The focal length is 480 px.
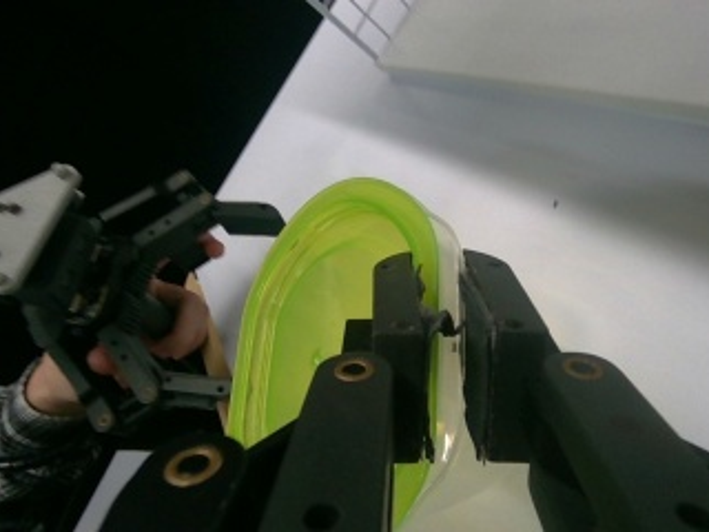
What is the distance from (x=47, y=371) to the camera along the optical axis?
330 millimetres

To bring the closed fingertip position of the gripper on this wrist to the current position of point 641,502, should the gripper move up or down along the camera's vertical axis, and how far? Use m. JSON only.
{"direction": "down", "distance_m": 0.017}

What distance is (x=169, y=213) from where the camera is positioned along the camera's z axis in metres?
0.28

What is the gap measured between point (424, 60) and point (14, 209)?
22.3 centimetres

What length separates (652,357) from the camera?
0.14m

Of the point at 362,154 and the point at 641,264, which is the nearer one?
the point at 641,264

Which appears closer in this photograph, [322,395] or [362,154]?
[322,395]

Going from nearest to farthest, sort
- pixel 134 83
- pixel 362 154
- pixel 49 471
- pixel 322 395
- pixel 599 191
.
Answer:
1. pixel 322 395
2. pixel 599 191
3. pixel 362 154
4. pixel 49 471
5. pixel 134 83

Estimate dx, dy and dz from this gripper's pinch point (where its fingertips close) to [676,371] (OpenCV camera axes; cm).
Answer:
(7.8, 2.5, 2.5)

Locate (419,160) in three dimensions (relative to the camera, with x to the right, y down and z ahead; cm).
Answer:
(3.8, -6.0, 27.3)

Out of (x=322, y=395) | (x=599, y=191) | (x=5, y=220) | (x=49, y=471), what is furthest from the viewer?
(x=49, y=471)

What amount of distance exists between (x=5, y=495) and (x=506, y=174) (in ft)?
1.47

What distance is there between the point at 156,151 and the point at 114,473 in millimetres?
728

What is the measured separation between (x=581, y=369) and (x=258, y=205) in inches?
8.78

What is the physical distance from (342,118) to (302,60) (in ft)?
0.51

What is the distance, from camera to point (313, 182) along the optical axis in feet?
1.19

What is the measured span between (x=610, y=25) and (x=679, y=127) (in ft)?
0.17

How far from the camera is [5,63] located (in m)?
0.90

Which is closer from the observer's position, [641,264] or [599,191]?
[641,264]

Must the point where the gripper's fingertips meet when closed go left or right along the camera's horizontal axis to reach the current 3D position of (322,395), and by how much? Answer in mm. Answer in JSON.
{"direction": "left", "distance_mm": 23}

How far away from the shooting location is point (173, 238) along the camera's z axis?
0.27 meters

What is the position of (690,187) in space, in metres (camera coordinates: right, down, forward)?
(0.113, -0.026, 0.152)

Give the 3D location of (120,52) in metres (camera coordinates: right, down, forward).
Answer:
(-0.430, -0.396, 0.925)

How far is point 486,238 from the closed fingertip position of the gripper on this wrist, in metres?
0.11

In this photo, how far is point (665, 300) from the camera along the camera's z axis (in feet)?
0.48

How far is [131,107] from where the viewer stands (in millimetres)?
976

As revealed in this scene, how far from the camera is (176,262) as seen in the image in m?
0.28
